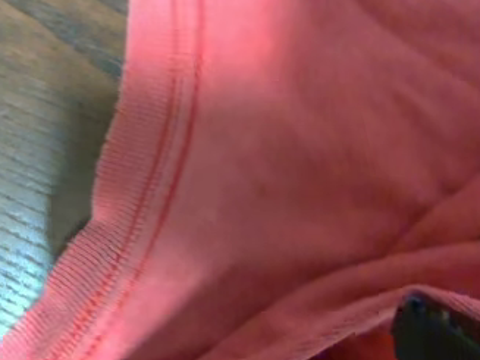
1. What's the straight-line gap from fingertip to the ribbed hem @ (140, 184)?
0.049 m
